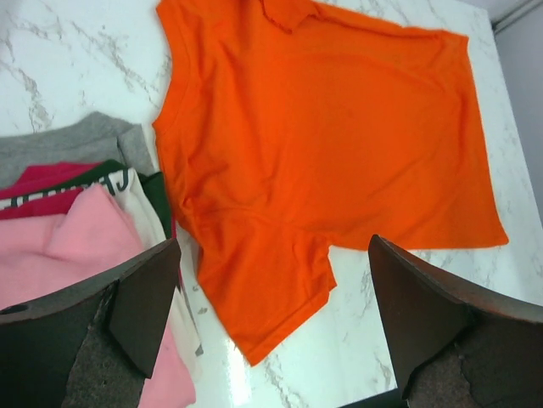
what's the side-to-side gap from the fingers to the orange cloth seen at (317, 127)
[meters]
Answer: Right: 0.062 m.
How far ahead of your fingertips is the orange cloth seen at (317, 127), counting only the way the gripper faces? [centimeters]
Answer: 31.4 cm.
